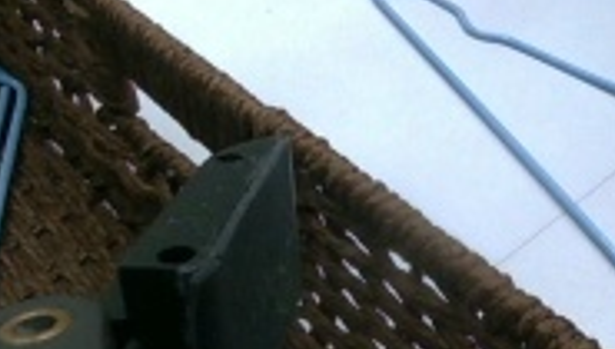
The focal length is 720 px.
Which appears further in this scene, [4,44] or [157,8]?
[157,8]

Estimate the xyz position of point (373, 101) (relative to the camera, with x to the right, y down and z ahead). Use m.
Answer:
(0.035, -0.037, 0.375)

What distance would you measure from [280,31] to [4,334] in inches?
14.03

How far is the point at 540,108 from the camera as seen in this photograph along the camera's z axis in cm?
36.7

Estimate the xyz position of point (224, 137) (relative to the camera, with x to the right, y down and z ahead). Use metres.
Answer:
(-0.021, -0.009, 0.208)

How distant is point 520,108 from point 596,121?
0.040 metres

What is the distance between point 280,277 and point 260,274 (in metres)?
0.010

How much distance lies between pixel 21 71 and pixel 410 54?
0.187 metres

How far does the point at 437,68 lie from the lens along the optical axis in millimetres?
393

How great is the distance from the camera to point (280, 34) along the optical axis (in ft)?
1.382

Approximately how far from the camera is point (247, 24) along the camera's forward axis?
1.408ft

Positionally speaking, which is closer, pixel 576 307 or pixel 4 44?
pixel 576 307

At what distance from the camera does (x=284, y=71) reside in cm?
39.6

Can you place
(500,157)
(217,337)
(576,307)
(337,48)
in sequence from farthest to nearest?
(337,48) > (500,157) > (576,307) > (217,337)

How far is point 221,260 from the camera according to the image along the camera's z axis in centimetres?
8.3

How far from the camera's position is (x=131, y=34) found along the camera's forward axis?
229mm

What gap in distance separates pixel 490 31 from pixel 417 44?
0.046 m

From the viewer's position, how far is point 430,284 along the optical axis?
6.32 inches

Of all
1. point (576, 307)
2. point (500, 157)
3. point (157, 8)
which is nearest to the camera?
point (576, 307)

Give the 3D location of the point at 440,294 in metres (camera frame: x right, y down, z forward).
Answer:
(0.030, 0.027, 0.158)

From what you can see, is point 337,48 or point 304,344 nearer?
point 304,344

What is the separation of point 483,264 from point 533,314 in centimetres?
1.6

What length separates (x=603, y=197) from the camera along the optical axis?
1.039 ft
